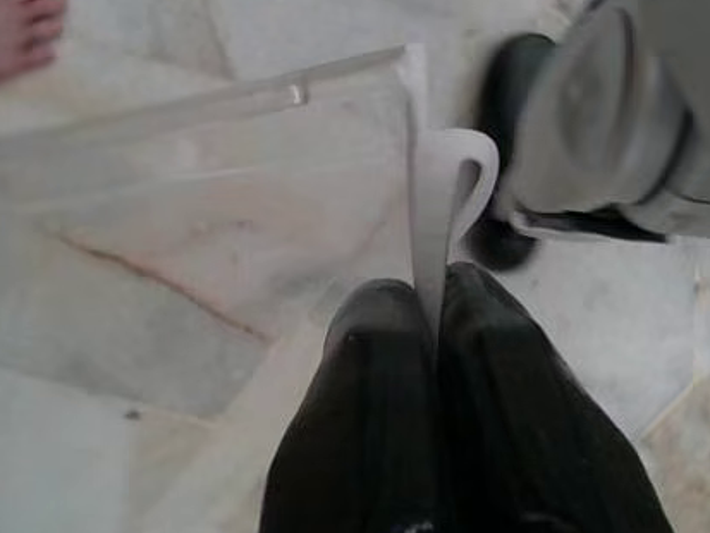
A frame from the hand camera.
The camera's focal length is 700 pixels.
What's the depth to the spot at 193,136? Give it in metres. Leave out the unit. 0.624
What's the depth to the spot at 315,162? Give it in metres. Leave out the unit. 0.617
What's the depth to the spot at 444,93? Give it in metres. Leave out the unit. 0.600
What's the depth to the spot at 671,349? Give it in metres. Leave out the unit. 0.649
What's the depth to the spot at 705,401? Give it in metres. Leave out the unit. 0.656
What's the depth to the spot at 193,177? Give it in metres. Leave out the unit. 0.634
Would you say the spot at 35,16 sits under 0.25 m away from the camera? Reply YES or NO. NO.
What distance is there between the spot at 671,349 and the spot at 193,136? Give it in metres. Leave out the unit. 0.485
